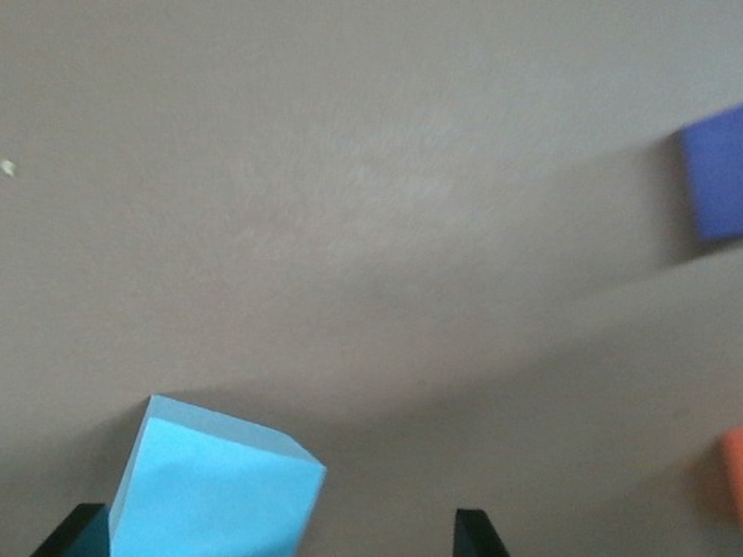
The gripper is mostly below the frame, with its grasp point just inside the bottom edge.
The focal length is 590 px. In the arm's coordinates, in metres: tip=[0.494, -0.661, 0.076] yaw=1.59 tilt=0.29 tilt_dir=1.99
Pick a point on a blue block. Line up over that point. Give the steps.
Blue block: pixel (209, 535)
Spot straight below the gripper: (267, 518)
Offset right in the image ≈ -0.019 m
Offset up in the image ≈ -0.004 m
Image right, in the arm's axes = (cos(yaw), sin(yaw)) = (cos(1.59), sin(1.59)) = (-0.019, 1.000)
Image up, in the arm's axes = (-sin(yaw), cos(yaw)) = (-1.000, -0.019)
Move = offset right · image right + offset up · image up = -0.019 · (-0.019, 1.000) + (-0.004) · (-1.000, -0.019) = (0.004, -0.019) m
New position = tip + move = (0.494, -0.661) + (0.004, -0.019) = (0.498, -0.680) m
Distance to move = √(0.004² + (-0.019)²) = 0.019 m
Lined up before the move (within 0.02 m)? 0.019 < 0.02, so yes
